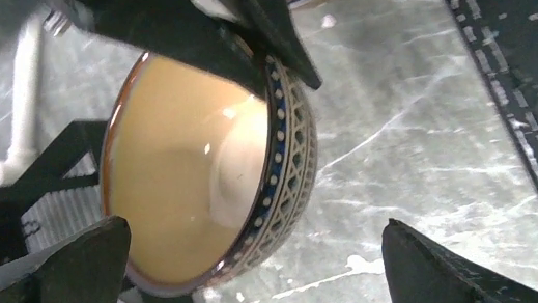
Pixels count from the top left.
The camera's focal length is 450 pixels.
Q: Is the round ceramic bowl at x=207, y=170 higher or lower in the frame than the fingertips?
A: higher
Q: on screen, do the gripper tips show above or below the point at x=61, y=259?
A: above
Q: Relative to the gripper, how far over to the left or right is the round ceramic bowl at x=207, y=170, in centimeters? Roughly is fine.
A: left by 3 cm
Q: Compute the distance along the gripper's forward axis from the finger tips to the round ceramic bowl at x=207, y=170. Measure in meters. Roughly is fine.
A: 0.06 m
